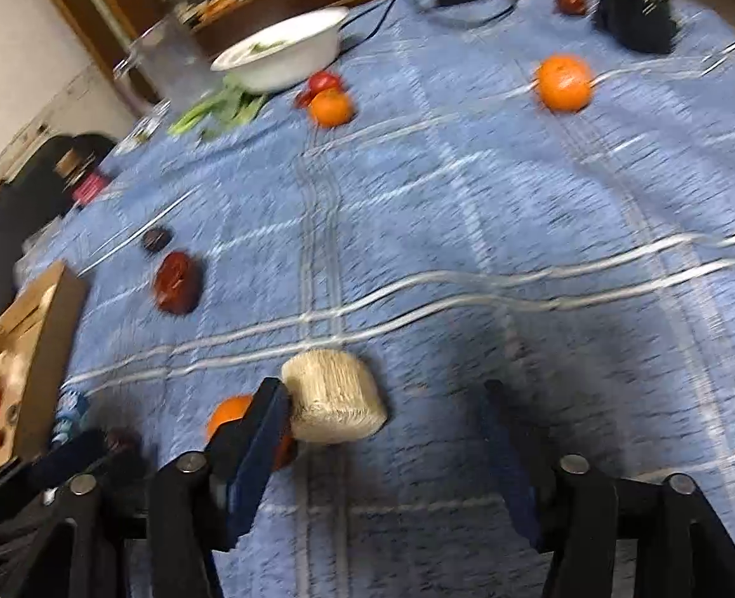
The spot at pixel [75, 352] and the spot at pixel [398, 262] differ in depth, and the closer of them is the spot at pixel [398, 262].
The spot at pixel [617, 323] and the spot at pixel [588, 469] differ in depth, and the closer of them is the spot at pixel [588, 469].
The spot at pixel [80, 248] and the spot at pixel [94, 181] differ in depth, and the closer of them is the spot at pixel [80, 248].
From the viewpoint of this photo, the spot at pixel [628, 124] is 0.16 meters away.
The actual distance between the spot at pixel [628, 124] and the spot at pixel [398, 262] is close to 0.15 meters.
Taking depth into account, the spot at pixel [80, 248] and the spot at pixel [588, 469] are 0.49 meters apart.
